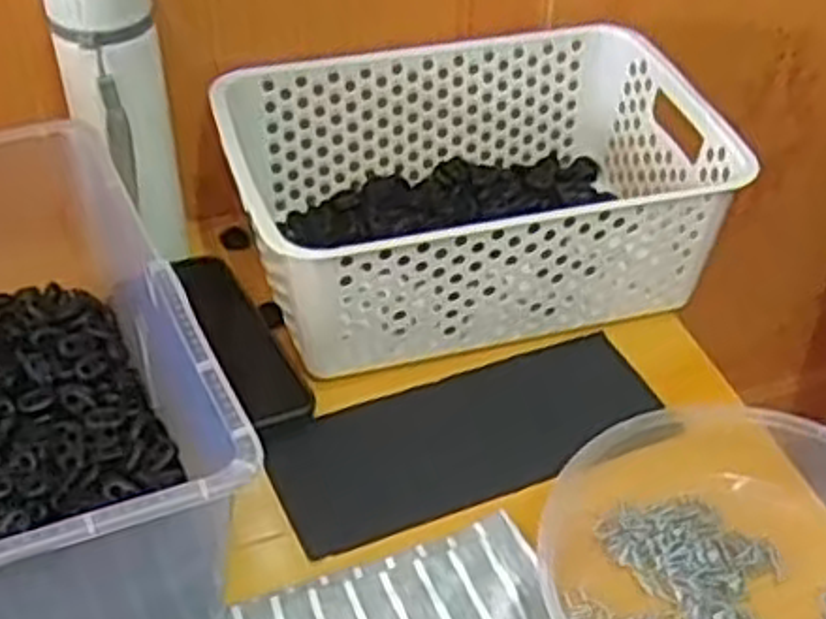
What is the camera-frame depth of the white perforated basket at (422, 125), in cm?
71.3
